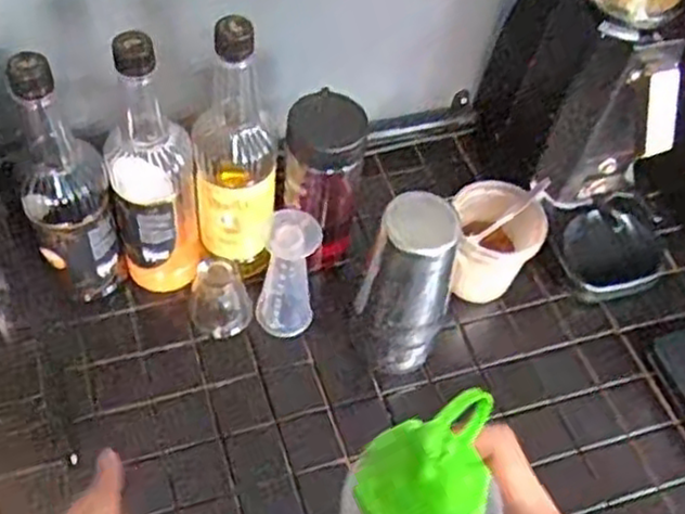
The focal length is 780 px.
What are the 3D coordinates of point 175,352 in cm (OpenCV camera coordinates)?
(-15.9, 9.1, 73.3)

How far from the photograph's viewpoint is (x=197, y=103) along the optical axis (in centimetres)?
79.3

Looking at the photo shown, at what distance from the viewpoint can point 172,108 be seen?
0.79 metres

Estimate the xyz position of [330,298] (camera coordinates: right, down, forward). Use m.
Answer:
(-0.013, 0.043, 0.802)

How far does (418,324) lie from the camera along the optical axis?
68.4 cm

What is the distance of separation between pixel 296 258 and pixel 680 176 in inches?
17.65

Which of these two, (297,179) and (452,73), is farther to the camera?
(452,73)

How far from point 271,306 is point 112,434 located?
18.1 cm

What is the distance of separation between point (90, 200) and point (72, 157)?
42mm

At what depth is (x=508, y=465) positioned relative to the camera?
15.70 inches

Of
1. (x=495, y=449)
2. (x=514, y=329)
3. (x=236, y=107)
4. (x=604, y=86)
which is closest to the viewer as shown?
(x=495, y=449)

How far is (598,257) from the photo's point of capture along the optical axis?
85.5 cm

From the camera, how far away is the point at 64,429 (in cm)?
66.8

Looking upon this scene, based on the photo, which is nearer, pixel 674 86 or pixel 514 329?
pixel 674 86

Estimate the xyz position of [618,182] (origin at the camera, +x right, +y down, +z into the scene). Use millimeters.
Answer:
(274, -74, 788)

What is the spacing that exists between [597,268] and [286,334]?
354 mm

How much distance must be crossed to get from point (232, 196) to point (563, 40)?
0.34 m

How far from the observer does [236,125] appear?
0.65 meters

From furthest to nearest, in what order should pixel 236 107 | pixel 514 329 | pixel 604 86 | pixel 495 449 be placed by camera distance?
pixel 514 329
pixel 604 86
pixel 236 107
pixel 495 449

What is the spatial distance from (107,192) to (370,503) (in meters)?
0.41

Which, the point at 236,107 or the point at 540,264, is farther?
the point at 540,264

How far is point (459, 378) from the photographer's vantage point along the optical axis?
2.509 ft

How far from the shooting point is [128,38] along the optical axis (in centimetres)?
55.8
